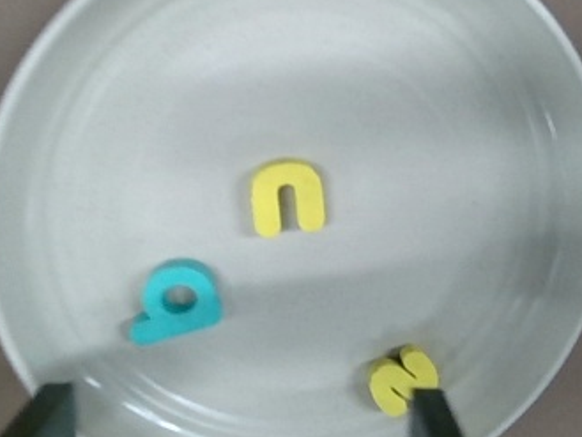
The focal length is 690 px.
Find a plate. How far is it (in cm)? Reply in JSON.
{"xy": [345, 41], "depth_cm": 22.0}
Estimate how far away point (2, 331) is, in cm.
20.5
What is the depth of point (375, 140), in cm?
23.0
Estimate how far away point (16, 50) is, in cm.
21.4
